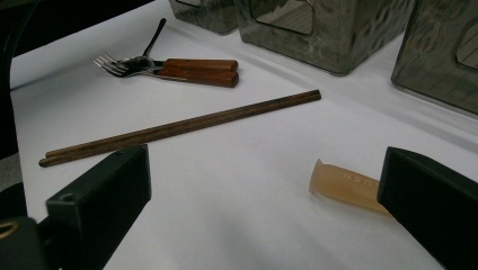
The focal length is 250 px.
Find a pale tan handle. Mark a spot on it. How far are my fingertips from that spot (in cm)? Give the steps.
Where the fingertips would meet: pixel (258, 149), depth ≈ 11.2 cm
Pale tan handle: pixel (341, 183), depth ≈ 13.9 cm
Ahead = object depth - fingertip depth = 13.9 - 11.2 = 2.7 cm
Right of the fingertips ≈ 4.9 cm
Down from the fingertips ≈ 2.1 cm
Distance = √(ahead² + right² + down²) = √(2.7² + 4.9² + 2.1²) = 6.0 cm
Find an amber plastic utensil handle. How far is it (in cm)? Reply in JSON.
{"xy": [217, 78], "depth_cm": 24.5}
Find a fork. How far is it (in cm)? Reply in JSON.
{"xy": [196, 75], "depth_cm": 25.8}
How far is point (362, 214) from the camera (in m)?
0.135
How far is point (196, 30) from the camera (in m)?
0.366
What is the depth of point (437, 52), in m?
0.162
